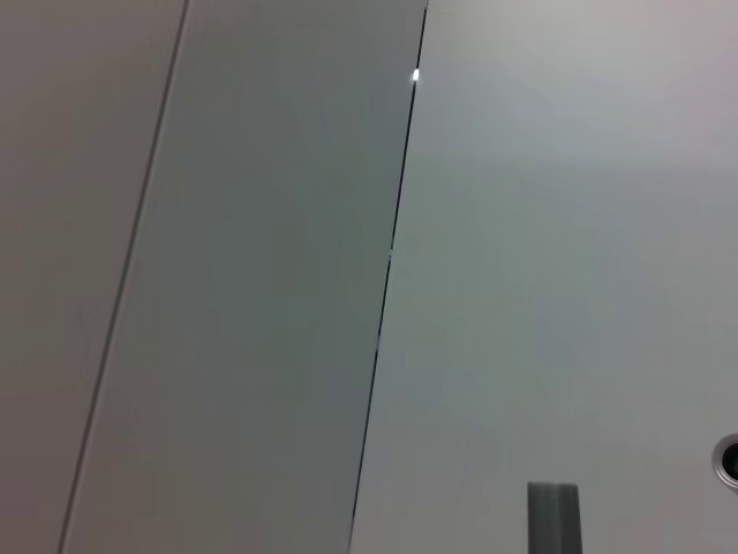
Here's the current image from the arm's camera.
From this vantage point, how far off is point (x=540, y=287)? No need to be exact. 76 cm
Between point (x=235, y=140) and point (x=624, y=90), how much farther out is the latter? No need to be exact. 26 cm
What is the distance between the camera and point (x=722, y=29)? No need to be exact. 78 cm
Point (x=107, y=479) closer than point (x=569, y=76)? yes
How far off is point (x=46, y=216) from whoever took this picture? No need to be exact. 38 cm
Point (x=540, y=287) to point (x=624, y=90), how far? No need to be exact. 24 cm
